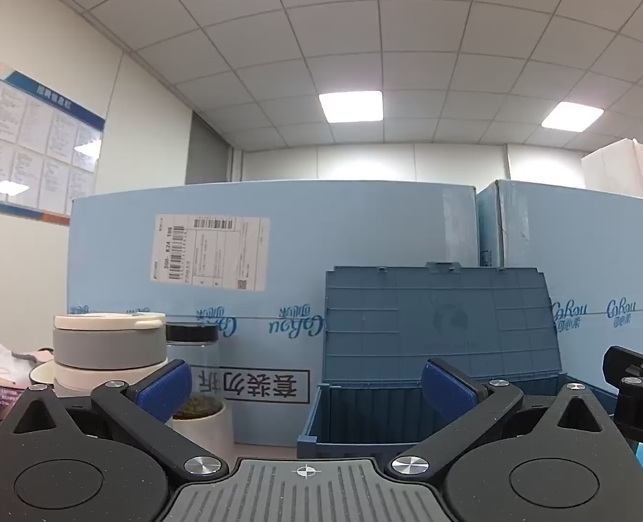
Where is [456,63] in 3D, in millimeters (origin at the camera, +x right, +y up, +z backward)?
(1066, 1555, -2332)

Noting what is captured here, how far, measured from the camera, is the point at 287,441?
0.329m

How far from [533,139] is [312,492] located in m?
4.460

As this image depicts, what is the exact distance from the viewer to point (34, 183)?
141.9 cm

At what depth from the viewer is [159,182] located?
2636 millimetres

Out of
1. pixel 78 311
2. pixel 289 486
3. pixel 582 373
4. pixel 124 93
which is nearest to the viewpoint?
pixel 289 486

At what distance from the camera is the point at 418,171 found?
3.871m

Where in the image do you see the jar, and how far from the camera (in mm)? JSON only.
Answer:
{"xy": [192, 350], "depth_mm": 271}

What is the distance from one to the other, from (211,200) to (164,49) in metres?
2.536

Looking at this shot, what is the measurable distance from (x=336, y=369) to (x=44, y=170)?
2061mm

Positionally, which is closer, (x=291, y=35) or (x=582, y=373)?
(x=582, y=373)

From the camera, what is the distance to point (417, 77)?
2.616m

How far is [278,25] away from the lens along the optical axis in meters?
1.993

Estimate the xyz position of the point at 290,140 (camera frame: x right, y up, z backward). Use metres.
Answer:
(-0.348, 1.403, -3.968)

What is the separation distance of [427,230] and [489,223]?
6.6 cm

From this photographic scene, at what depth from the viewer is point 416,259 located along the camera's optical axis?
0.337 metres

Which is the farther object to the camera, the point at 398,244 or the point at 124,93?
the point at 124,93

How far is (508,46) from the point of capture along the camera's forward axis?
1.984 metres

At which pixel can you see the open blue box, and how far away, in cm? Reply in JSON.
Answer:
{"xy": [402, 404], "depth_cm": 24.5}
